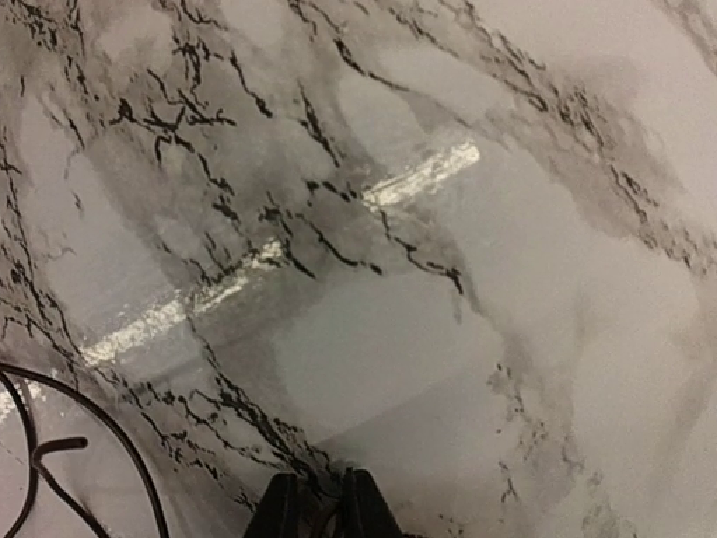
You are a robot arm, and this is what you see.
distance camera to the spot at (705, 498)	10.6 centimetres
the spot at (455, 307) distance from viewpoint	9.6 centimetres
camera depth of the spot at (558, 338)	9.9 centimetres
the spot at (546, 44) depth	9.5 centimetres
distance camera to the spot at (81, 505)	9.3 centimetres
